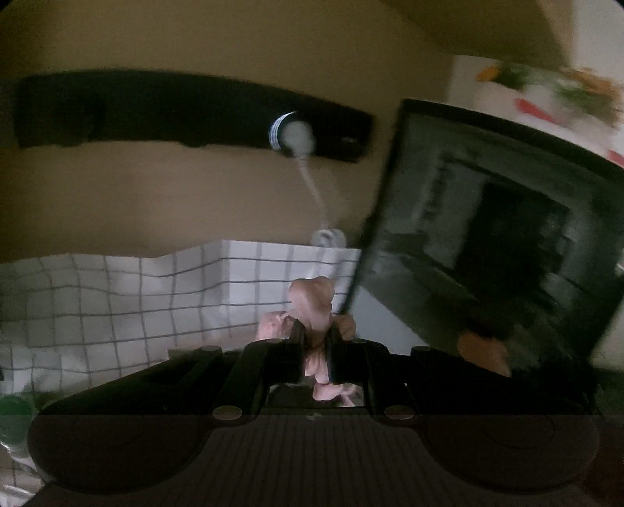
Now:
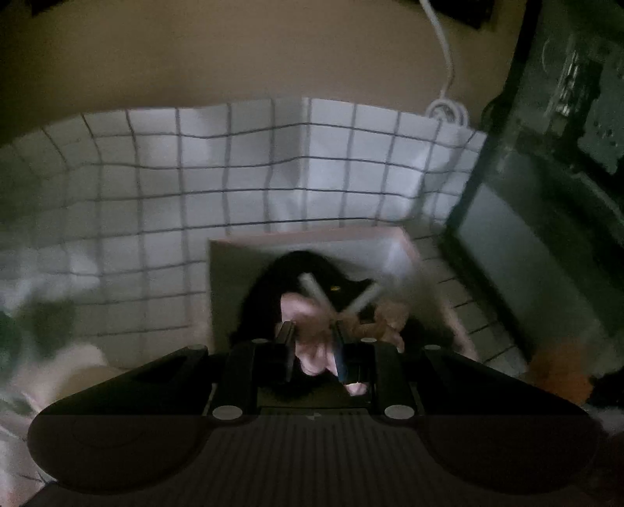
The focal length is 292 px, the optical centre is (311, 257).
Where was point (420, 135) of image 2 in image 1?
[309, 258]
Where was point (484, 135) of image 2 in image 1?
[359, 250]
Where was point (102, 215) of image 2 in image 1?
[84, 327]
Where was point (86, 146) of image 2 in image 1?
[69, 273]
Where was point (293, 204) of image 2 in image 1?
[220, 316]
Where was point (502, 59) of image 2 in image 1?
[378, 180]
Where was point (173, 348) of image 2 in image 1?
hidden
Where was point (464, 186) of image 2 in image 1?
[347, 289]
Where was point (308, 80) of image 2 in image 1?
[226, 227]
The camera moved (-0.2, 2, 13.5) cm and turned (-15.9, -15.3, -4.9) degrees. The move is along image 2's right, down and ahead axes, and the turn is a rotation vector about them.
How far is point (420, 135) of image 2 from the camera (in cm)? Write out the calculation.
In image 1: (309, 258)
Lens distortion: too large to triangulate
Depth ~ 28.9 cm
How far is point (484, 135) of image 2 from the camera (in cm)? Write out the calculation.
In image 1: (359, 250)
Lens distortion: too large to triangulate
Depth ~ 27.2 cm
